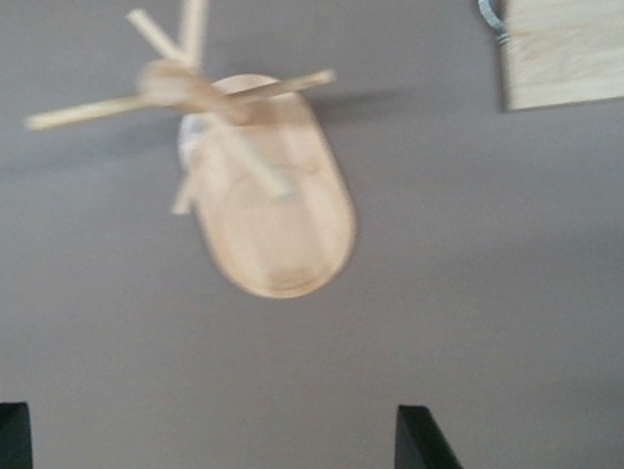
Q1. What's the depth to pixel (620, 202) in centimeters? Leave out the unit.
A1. 60.0

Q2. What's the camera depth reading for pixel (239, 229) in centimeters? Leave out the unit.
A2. 59.4

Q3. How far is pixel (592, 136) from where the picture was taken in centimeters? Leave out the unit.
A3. 59.2

